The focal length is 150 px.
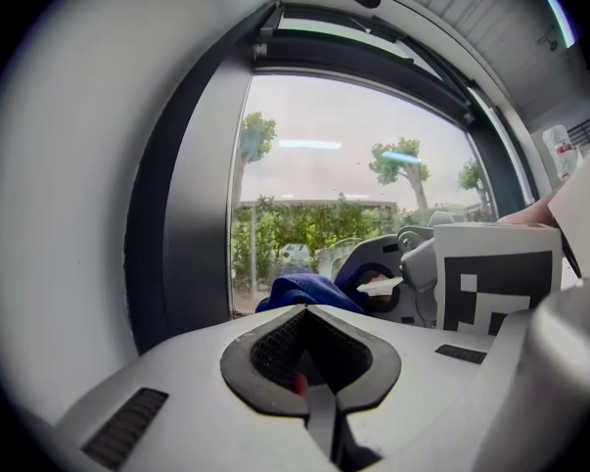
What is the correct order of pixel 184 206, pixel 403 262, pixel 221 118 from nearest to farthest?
pixel 403 262 → pixel 184 206 → pixel 221 118

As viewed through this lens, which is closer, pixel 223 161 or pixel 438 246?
pixel 438 246

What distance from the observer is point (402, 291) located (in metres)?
0.097

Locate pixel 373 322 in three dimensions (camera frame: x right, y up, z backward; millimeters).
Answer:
(46, -52, -74)

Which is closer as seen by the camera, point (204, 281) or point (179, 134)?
point (179, 134)

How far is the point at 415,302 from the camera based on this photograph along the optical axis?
8.8 cm

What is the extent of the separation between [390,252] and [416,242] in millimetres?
25

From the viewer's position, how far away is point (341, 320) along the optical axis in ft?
0.269

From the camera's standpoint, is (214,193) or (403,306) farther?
(214,193)

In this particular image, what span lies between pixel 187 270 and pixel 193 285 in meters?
0.016

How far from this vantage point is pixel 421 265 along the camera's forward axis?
6.8cm

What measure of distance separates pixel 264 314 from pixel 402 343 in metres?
0.082

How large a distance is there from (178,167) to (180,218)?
39mm

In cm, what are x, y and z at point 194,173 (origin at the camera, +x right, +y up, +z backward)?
(-9.2, 5.5, -11.4)

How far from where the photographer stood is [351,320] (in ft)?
0.264

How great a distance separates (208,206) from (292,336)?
148mm

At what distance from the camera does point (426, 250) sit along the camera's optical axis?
0.067 meters

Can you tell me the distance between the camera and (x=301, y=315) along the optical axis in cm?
9.9

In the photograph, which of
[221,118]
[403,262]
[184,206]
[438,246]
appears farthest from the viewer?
[221,118]

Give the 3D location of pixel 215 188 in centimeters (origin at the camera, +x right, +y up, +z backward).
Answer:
(-9.6, 5.7, -16.3)

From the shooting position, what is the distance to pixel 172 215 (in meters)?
0.089

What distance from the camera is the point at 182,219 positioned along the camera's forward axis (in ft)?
0.335
